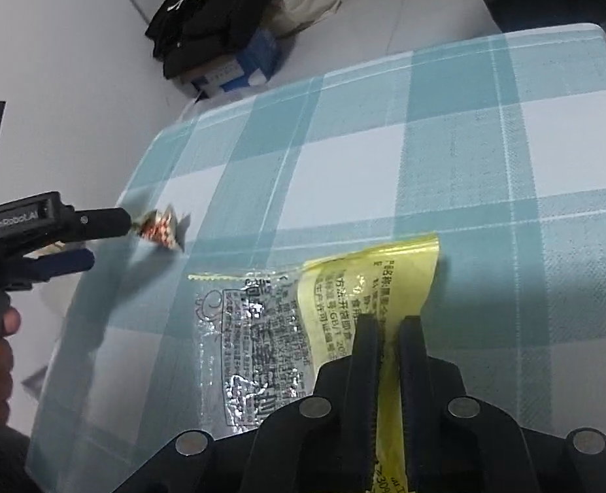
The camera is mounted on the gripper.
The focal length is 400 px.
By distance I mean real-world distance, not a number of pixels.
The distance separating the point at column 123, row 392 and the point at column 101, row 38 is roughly 49.1 inches.
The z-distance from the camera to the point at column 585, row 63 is 7.2 inches.
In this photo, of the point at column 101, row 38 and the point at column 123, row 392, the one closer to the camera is the point at column 123, row 392.
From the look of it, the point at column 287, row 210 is 9.7 inches from the camera.
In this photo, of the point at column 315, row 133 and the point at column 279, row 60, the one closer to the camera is the point at column 315, row 133.
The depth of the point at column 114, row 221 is 9.5 inches.
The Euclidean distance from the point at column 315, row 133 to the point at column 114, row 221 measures 5.9 inches.
